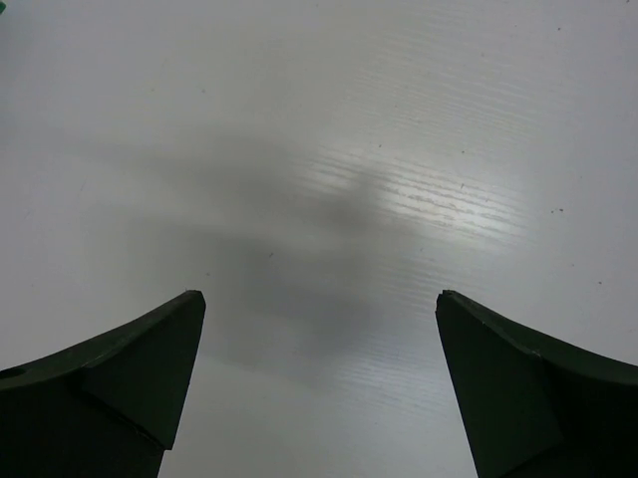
the spot at pixel (150,190) camera range ... 23.6 centimeters
3D distance between the spot at pixel (150,190) and the spot at pixel (275,90) ... 9.6 centimeters
camera depth of the spot at pixel (83,164) ... 23.8 centimeters
range the spot at pixel (20,389) to the spot at pixel (541,51) ... 25.6 centimeters
the spot at pixel (275,90) z-depth ... 22.3 centimeters
far object the spot at pixel (20,389) vs the spot at pixel (290,207) ... the spot at pixel (290,207)
